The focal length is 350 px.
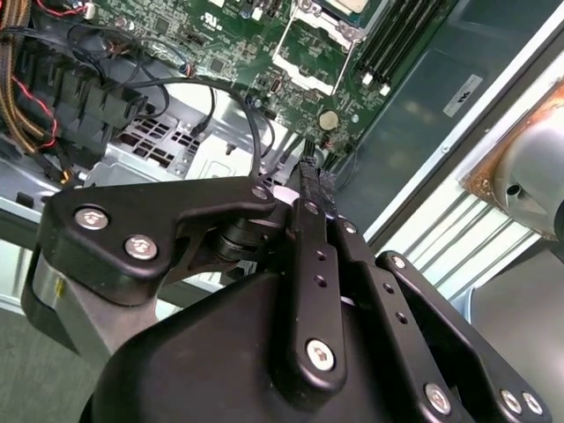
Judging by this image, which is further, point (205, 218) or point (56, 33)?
point (56, 33)

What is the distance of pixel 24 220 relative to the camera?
25.6 cm

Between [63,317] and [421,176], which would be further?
[421,176]

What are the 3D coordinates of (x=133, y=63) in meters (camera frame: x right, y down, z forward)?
(-0.145, -0.145, 0.343)

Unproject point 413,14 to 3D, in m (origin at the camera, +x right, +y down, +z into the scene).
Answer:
(0.118, -0.173, 0.307)

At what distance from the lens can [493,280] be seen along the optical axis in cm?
33.3

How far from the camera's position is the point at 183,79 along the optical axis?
1.093 feet

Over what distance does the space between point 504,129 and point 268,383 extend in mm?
425

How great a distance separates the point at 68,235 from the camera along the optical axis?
6.6 centimetres

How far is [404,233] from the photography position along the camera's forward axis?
468 mm

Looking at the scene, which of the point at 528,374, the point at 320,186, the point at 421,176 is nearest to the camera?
the point at 320,186

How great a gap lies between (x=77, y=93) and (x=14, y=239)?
124mm

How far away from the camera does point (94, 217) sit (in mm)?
72

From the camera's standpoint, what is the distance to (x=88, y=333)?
0.066 meters

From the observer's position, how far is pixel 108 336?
6.4cm

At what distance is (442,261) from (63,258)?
50.9 centimetres

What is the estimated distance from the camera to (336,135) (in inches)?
14.64

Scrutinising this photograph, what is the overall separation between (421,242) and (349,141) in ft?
0.643

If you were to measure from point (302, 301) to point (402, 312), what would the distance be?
0.096ft

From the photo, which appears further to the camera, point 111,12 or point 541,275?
point 111,12

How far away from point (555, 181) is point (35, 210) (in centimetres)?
45.3

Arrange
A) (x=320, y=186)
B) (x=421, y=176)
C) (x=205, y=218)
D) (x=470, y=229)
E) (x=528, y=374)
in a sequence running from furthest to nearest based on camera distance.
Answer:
(x=470, y=229)
(x=528, y=374)
(x=421, y=176)
(x=320, y=186)
(x=205, y=218)

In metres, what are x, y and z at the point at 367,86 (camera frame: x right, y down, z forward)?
(0.086, -0.121, 0.343)
